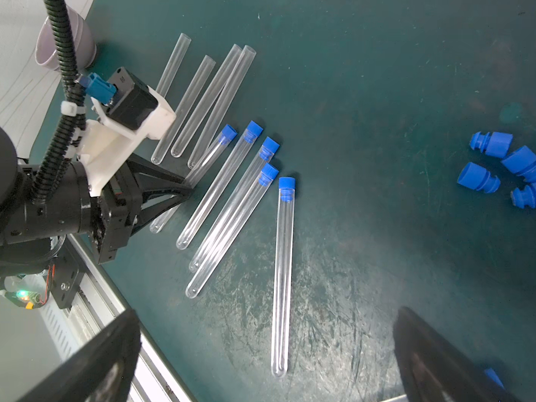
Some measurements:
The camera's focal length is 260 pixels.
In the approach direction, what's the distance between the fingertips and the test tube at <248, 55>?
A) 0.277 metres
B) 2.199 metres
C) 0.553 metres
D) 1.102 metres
A) 0.277 metres
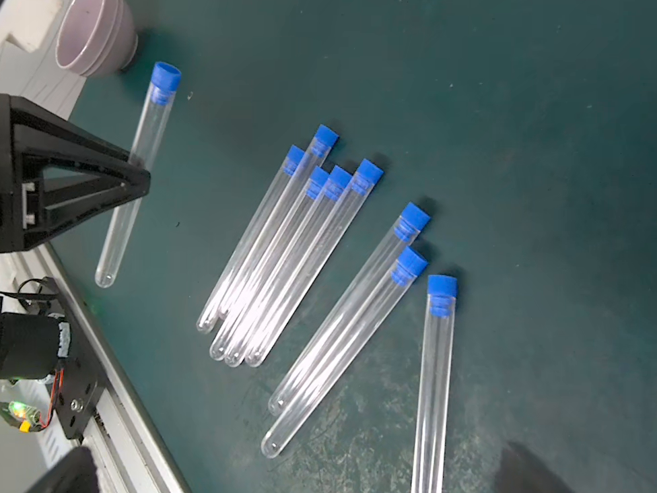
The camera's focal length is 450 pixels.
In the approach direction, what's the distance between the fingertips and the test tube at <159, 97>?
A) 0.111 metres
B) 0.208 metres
B) 0.208 metres
